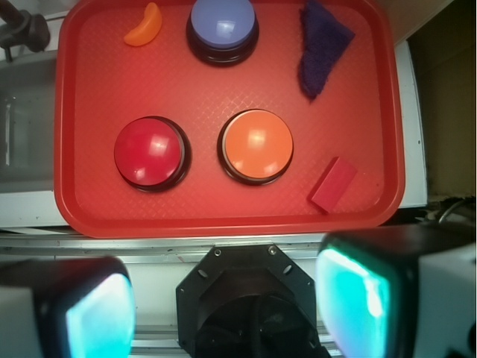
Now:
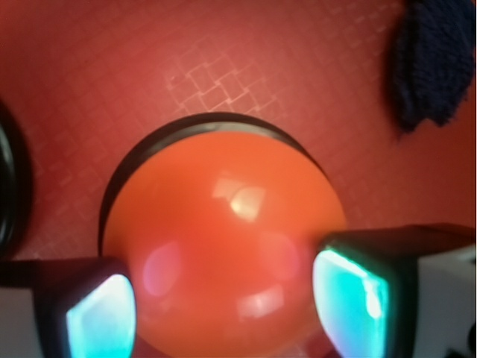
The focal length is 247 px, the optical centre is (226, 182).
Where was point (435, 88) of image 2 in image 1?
[314, 81]
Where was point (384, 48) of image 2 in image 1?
[298, 72]
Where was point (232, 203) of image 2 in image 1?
[254, 130]
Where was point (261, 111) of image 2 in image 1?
[258, 107]
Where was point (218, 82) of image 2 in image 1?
[242, 101]
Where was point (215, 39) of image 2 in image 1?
[237, 88]
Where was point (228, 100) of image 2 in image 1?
[247, 106]
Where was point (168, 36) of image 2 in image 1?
[223, 91]
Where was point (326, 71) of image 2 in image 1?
[277, 87]
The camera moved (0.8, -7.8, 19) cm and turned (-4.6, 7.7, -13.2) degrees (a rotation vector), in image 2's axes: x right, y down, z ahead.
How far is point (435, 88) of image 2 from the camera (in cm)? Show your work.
In image 1: (314, 81)
Lens distortion: too large to triangulate
Depth ≈ 8.7 cm
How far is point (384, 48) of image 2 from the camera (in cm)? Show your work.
In image 1: (298, 72)
Lens distortion: too large to triangulate
Depth ≈ 10.4 cm
